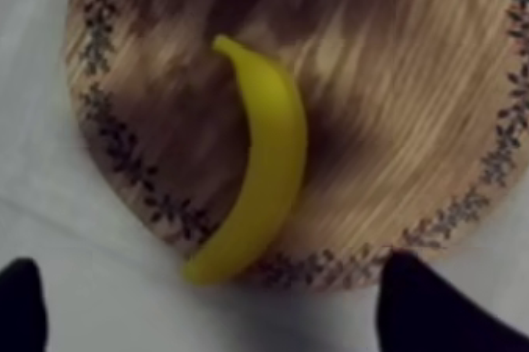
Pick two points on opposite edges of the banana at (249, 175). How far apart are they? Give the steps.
True span ≈ 12.7 cm
Endpoints: (237, 274), (265, 57)
Span in pixels = √((265 - 237)² + (274 - 57)²) = 219 px
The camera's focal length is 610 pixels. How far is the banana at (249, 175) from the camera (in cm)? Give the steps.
Depth = focal length · true span / span in pixels = 610 · 12.7 / 219 = 35.4 cm
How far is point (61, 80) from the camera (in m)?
0.386
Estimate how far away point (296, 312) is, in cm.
37.6
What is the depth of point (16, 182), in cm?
39.4
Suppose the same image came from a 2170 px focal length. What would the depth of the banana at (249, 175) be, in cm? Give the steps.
Depth = focal length · true span / span in pixels = 2170 · 12.7 / 219 = 125.8 cm
